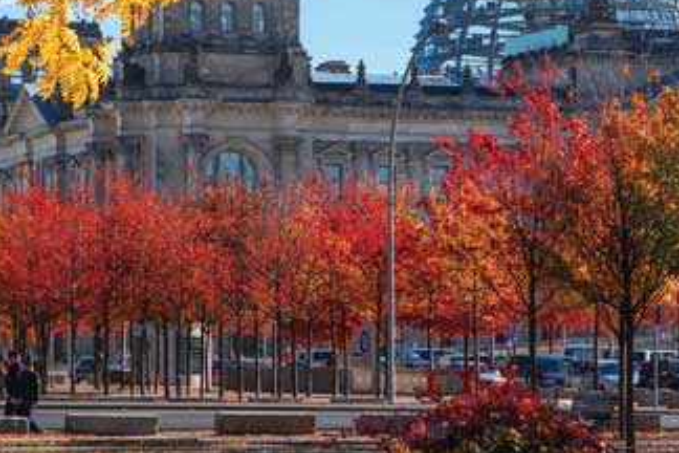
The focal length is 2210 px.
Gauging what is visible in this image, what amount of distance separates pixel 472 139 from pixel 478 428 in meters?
22.5

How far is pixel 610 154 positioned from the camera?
41.4 m

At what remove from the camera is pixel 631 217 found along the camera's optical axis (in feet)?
133

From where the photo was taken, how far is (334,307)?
7796 cm

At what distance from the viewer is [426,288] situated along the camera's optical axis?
65.2m

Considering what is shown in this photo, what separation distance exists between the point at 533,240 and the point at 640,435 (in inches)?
231

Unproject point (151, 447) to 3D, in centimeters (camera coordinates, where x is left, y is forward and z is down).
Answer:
(339, 3993, 401)

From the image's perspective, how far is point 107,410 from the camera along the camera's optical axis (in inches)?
2304

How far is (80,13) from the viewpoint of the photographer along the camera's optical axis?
13647 millimetres

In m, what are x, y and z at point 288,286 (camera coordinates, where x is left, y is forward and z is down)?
(1.84, 79.15, 2.14)

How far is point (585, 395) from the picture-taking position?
64.6m

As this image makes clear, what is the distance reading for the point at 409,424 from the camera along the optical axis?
114 ft

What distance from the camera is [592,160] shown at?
43399 mm

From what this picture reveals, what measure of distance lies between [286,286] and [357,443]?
125ft

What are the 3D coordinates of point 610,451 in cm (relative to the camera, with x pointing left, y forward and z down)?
(-447, 3690, 372)
